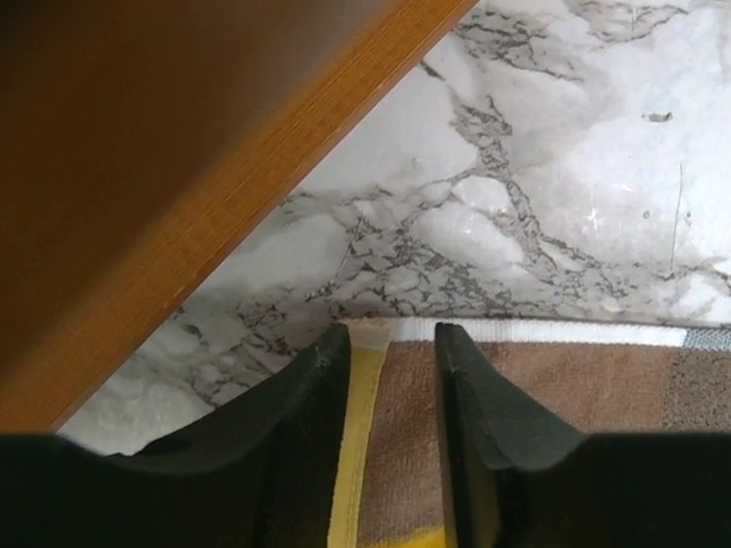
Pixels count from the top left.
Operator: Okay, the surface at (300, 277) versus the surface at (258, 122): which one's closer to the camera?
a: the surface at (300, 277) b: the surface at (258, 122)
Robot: b
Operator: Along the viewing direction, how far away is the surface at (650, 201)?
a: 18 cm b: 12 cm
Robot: a
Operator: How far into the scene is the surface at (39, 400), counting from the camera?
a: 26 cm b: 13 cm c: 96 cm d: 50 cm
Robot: b
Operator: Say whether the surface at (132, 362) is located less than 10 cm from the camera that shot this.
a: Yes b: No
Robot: b
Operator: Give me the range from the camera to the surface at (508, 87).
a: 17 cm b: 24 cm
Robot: a
